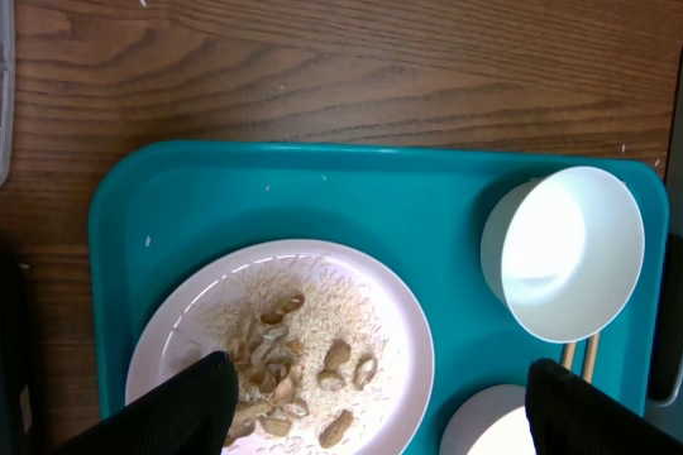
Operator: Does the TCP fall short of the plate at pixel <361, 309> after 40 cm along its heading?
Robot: Nope
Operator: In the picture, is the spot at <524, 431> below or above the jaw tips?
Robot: Below
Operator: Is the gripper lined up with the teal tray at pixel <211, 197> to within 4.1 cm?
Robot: Nope
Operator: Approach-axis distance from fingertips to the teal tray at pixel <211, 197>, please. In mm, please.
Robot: 153 mm
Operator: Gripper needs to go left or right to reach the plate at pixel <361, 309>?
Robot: Left
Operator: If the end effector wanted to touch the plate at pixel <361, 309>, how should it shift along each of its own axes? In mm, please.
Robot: Left 14 mm, down 93 mm and forward 147 mm
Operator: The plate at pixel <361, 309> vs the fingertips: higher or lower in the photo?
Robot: Higher
